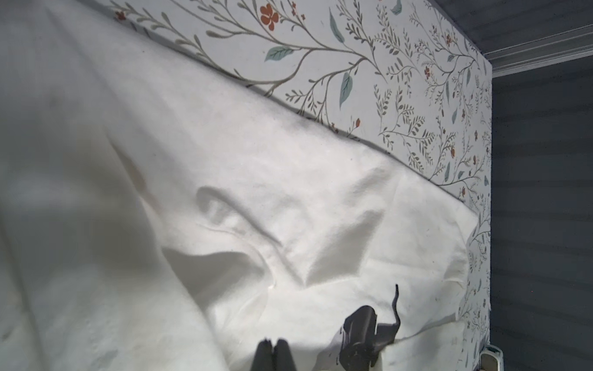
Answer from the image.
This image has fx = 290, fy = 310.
**Question:** What distance separates the point at x=31, y=78 from the camera? Reply in plain English.
**Answer:** The depth at the point at x=31, y=78 is 9.9 centimetres.

**Question:** What distance separates the point at x=138, y=169 from the camera? Reply in plain English.
**Answer:** The depth at the point at x=138, y=169 is 13.1 centimetres.

**Question:** What distance separates the point at x=382, y=100 from the camera? Reply in plain English.
**Answer:** The depth at the point at x=382, y=100 is 30.3 centimetres.

**Question:** What distance separates the point at x=218, y=14 from the camera? Reply in plain English.
**Answer:** The depth at the point at x=218, y=14 is 16.8 centimetres.

**Question:** What distance separates the point at x=381, y=56 from the camera? Reply in plain English.
**Answer:** The depth at the point at x=381, y=56 is 30.0 centimetres.

**Question:** What distance separates the point at x=376, y=200 from the camera? Reply in plain English.
**Answer:** The depth at the point at x=376, y=200 is 26.2 centimetres.

**Question:** Roughly how far is the point at x=31, y=78 from the point at x=138, y=169 in the actual scene? Reply in plain English.
**Answer:** Between the point at x=31, y=78 and the point at x=138, y=169, the distance is 4.9 centimetres.

**Question:** The point at x=66, y=169 is how far from the camera? Reply in plain English.
**Answer:** Measured from the camera, the point at x=66, y=169 is 10.1 centimetres away.

